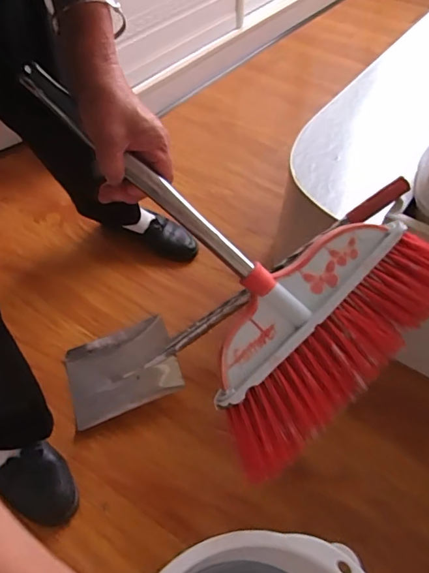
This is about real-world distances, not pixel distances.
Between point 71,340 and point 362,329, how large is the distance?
60.2 centimetres

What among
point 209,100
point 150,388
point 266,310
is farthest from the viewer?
point 209,100

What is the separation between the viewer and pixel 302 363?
461 mm

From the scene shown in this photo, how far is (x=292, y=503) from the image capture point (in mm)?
695

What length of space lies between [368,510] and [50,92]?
70.0cm

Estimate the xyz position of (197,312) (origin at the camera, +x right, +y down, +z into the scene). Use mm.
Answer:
(-33, 53, 909)

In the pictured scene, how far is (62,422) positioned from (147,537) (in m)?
0.229

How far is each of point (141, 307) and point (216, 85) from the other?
1.032 meters

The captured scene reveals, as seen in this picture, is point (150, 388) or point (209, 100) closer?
point (150, 388)

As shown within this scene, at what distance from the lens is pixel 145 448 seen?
75.4cm

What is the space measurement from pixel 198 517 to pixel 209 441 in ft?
0.395

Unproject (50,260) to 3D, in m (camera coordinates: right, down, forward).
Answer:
(-0.363, -0.057, 1.008)

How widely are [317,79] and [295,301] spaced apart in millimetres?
1599

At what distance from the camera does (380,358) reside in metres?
0.479

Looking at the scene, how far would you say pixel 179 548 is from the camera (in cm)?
65.2

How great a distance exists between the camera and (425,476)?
0.746 metres

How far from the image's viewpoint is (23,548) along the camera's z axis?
1.062 ft

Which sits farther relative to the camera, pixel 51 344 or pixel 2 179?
pixel 2 179

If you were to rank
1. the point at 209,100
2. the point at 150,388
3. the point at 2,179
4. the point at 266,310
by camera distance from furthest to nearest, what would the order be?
the point at 209,100 → the point at 2,179 → the point at 150,388 → the point at 266,310

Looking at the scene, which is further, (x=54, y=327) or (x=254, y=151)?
(x=254, y=151)

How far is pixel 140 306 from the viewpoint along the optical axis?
910 millimetres

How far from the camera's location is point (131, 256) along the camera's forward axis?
100.6 centimetres

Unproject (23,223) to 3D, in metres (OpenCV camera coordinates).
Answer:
(-0.447, -0.147, 1.068)
